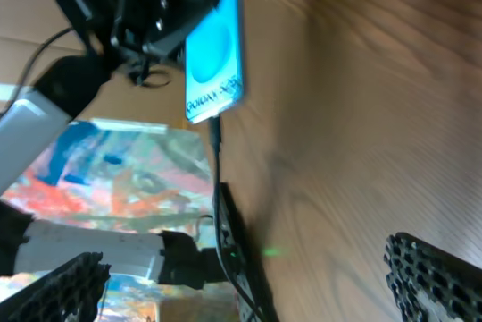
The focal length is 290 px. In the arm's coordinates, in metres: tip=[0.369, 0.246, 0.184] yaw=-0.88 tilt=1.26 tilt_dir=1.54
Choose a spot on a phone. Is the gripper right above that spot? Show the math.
Phone: at (213, 43)
Where the gripper would land: right of the picture
Gap right in the picture: about -0.093 m
Gap up in the picture: about 0.152 m
Picture right, in the arm's axes = (cos(yaw), sin(yaw)) = (cos(-0.88), sin(-0.88)) = (0.637, -0.771)
Picture up, in the arm's axes = (-sin(yaw), cos(yaw)) = (0.771, 0.637)
Move = gap right * picture right + gap up * picture up = -0.093 * (0.637, -0.771) + 0.152 * (0.771, 0.637) = (0.058, 0.169) m
Goal = tip + move = (0.369, 0.246) + (0.058, 0.169) = (0.427, 0.415) m
Distance to move = sqrt(0.058^2 + 0.169^2) = 0.179 m
Lined up (within 0.02 m)? 0.179 >= 0.02, so no
